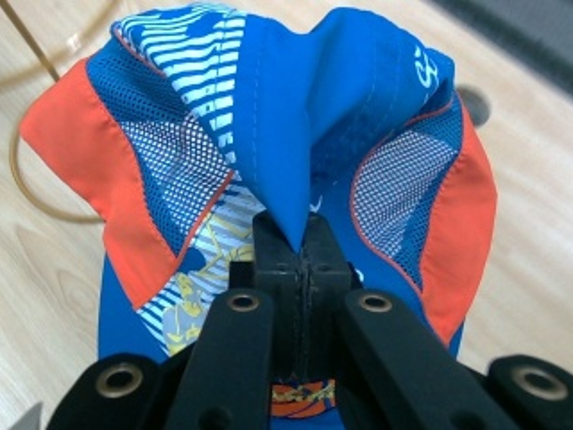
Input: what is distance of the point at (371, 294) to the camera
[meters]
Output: approx. 0.076 m
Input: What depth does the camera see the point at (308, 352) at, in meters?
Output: approx. 0.083 m
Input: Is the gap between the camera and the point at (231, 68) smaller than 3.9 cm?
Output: no
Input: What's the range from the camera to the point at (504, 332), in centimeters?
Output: approx. 32.9 cm
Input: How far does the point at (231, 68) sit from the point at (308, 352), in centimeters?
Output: approx. 6.8 cm
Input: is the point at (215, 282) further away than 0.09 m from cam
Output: yes
